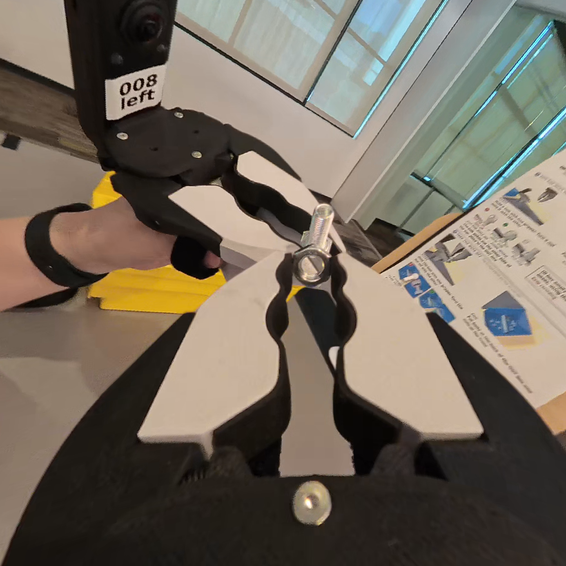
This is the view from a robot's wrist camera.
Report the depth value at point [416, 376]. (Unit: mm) 74 mm.
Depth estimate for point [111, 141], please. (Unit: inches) 7.7 in.
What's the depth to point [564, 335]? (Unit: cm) 37.6 cm.
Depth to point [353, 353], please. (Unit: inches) 3.2 in.
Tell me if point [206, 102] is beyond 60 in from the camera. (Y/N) Y.
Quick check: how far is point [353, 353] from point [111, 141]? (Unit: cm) 18.8 cm.
